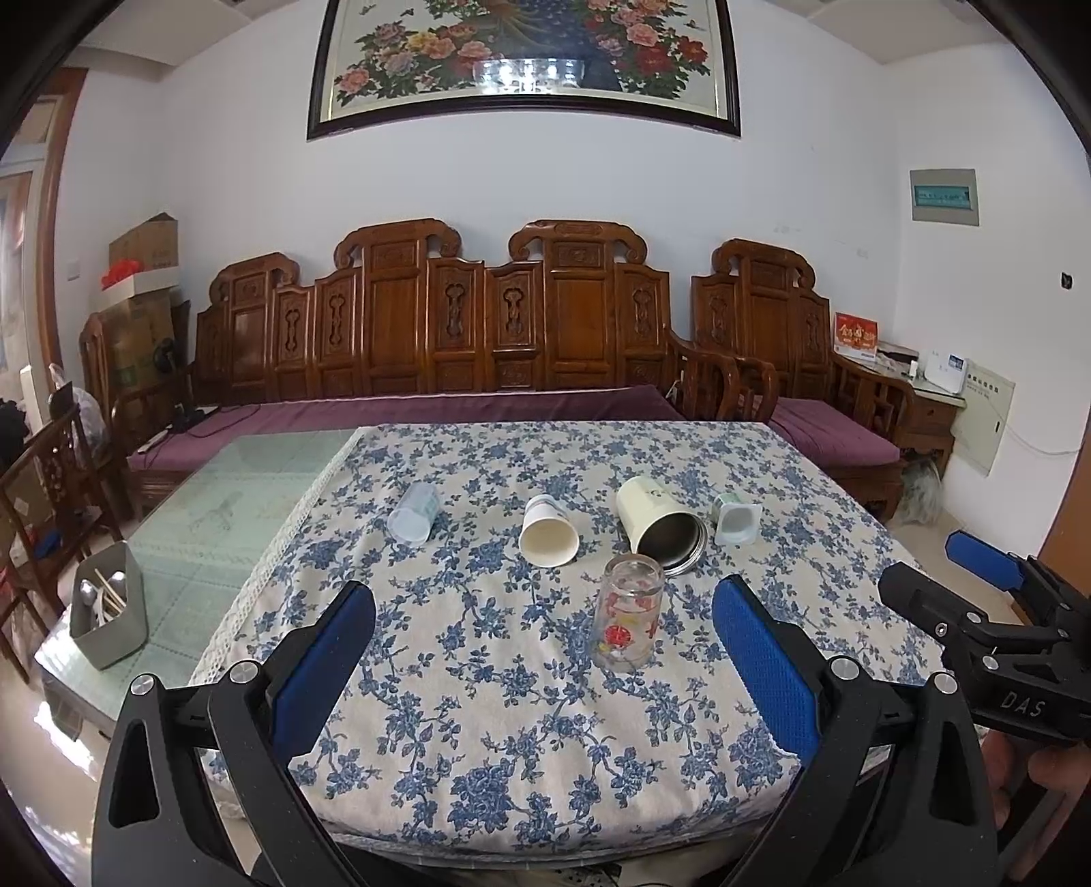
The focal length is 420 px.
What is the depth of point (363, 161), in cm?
125.4
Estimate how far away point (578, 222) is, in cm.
140.2
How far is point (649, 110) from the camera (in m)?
1.194
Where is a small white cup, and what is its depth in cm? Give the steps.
Position in the image: (547, 540)
Edges: (523, 526), (579, 538)
Size in pixels = sqrt((579 - 523)^2 + (538 - 526)^2) = 57 px
Real size: about 7.0 cm
Depth = focal length * real size / size in pixels = 420 * 7.0 / 57 = 51.6 cm
